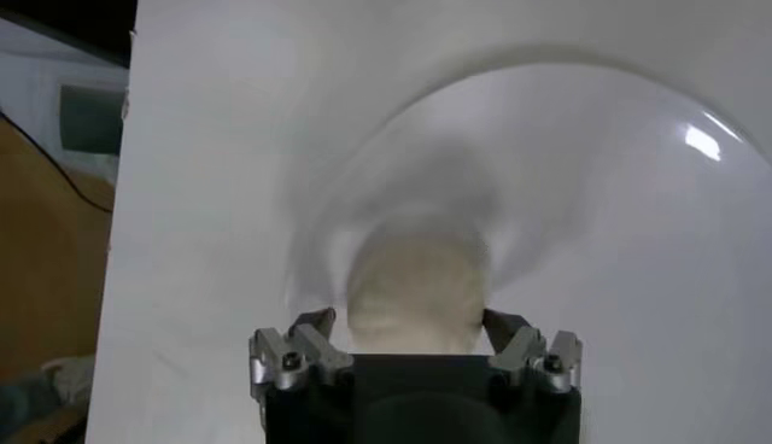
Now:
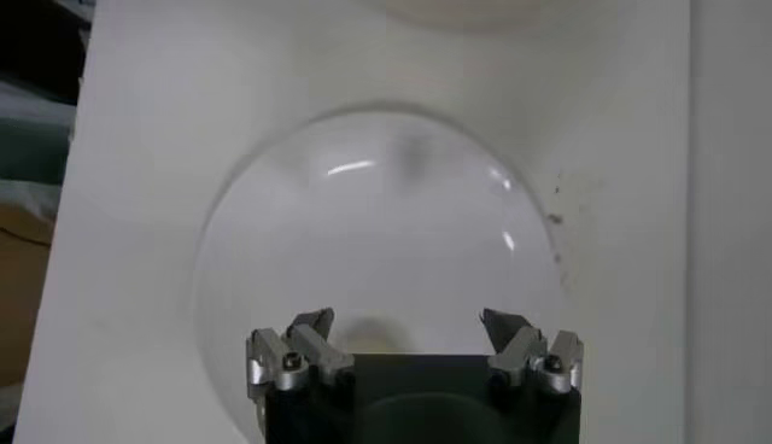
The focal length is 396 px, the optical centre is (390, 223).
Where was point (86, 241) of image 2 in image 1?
[148, 251]
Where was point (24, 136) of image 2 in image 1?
[101, 107]
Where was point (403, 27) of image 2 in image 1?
out of view
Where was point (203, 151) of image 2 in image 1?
[291, 128]
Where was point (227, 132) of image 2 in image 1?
[323, 99]
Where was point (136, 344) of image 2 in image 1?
[214, 386]
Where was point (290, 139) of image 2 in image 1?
[415, 109]
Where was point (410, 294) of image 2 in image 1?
[581, 336]
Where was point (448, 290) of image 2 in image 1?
[637, 331]
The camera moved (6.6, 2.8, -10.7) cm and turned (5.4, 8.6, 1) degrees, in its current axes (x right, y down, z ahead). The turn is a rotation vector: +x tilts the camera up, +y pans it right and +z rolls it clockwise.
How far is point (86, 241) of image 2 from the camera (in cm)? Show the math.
In image 1: (148, 251)
Lens distortion: small
Without the rotation = (148, 251) rotated by (-5.4, -8.6, -1) degrees = (54, 300)
Shift in y = 300 - 241 = 59 px
Pixels from centre = 300 - 223 = 77 px
Depth = (focal length * move down - pixels from centre * move ahead) / shift = (396 * 2.8 - 77 * (-10.7)) / 59 = (1108.8 - (-823.9)) / 59 = 1932.7 / 59 = 32.8 cm
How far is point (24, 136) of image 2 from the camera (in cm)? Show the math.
In image 1: (101, 107)
Lens distortion: small
Without the rotation = (101, 107) rotated by (-5.4, -8.6, -1) degrees = (5, 140)
Shift in x = 5 - 24 = -19 px
Pixels from centre = 5 - 390 = -385 px
Depth = (focal length * move right - pixels from centre * move ahead) / shift = (396 * 6.6 - (-385) * (-10.7)) / (-19) = (2613.6 - 4119.5) / (-19) = -1505.9 / (-19) = 79.3 cm
